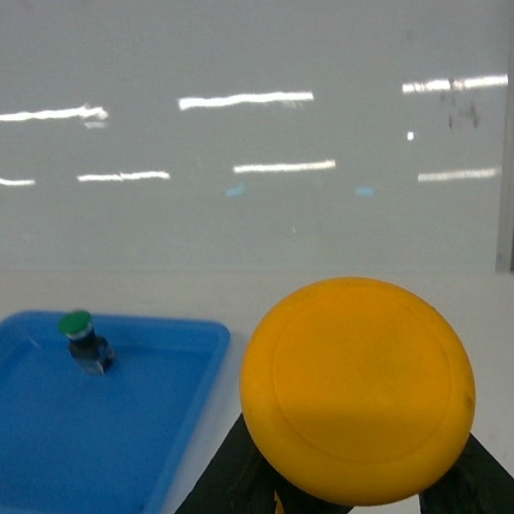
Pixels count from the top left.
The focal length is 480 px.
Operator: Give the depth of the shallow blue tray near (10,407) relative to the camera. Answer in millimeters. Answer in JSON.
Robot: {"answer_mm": 549}
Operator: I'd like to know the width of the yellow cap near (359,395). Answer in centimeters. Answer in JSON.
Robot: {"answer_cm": 3.6}
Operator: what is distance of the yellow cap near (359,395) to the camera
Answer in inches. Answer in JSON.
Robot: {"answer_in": 2.8}
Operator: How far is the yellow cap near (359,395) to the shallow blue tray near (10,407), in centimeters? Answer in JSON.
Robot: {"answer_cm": 59.8}
